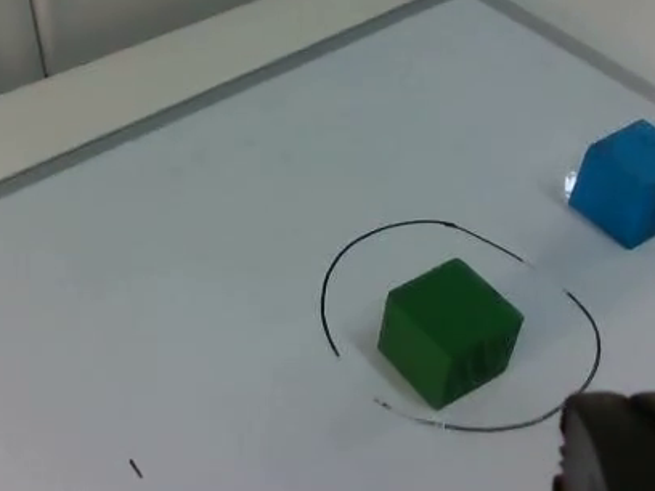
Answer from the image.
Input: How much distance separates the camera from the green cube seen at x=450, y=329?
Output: Approximately 49.1 cm
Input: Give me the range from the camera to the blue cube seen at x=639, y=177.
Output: Approximately 57.1 cm
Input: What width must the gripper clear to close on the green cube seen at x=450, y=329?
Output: Approximately 6.5 cm
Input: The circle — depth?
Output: Approximately 53.9 cm
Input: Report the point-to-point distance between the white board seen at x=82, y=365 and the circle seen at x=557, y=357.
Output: Approximately 25.9 cm
